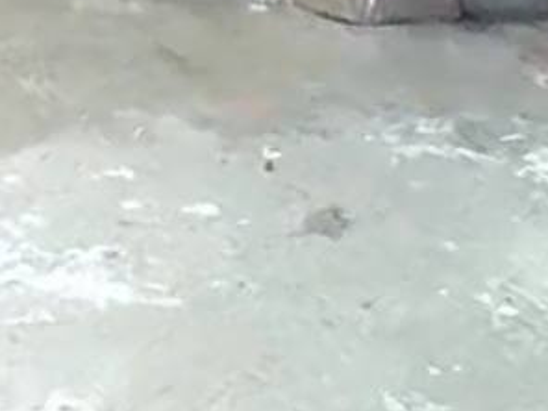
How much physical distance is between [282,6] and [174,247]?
3.989 feet

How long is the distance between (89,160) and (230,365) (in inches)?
18.17

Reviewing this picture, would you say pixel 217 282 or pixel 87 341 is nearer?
pixel 87 341

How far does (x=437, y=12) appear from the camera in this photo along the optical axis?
2037mm

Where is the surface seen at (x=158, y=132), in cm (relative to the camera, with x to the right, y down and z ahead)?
(-12.6, -8.0, 131.9)

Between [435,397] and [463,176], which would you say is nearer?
[435,397]

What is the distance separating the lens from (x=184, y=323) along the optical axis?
852mm

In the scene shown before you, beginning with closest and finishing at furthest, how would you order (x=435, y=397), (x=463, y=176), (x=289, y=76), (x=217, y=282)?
(x=435, y=397) < (x=217, y=282) < (x=463, y=176) < (x=289, y=76)

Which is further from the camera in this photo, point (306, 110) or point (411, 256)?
point (306, 110)

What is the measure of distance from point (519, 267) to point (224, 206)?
10.56 inches

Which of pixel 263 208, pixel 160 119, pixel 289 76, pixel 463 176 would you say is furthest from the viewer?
pixel 289 76

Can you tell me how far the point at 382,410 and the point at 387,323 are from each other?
0.141 m

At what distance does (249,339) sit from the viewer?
2.761 ft

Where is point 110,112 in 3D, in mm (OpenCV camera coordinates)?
(-184, -106, 1362)

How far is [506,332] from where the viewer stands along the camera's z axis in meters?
0.859

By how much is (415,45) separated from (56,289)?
3.544 ft

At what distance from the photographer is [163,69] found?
158.4 cm

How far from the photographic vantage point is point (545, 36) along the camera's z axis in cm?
189.2

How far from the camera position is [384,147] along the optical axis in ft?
4.228

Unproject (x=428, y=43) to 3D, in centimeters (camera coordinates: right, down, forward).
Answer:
(24.6, -25.8, 187.9)

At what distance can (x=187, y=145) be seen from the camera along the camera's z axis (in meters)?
1.278

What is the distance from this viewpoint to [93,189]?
43.98 inches

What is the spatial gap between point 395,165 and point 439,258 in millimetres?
246
